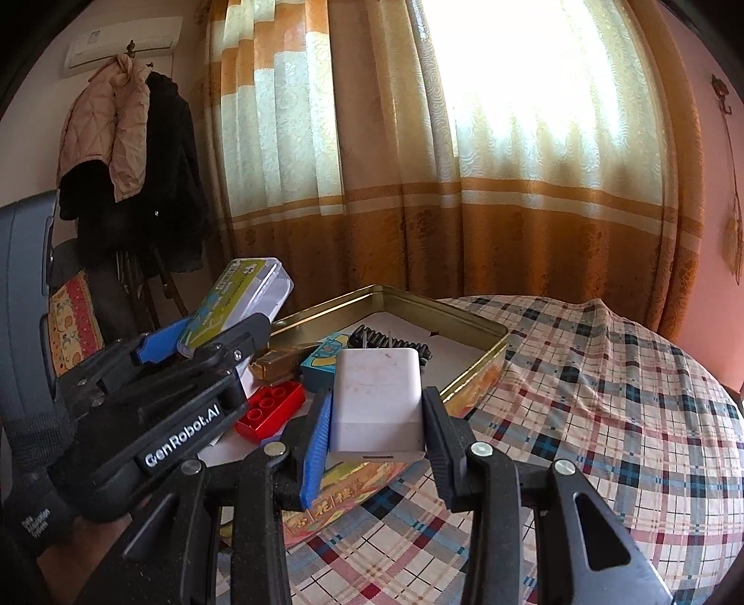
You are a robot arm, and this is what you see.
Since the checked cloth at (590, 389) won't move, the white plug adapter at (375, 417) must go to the right in the image to meet it.
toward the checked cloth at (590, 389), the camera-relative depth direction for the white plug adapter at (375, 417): farther
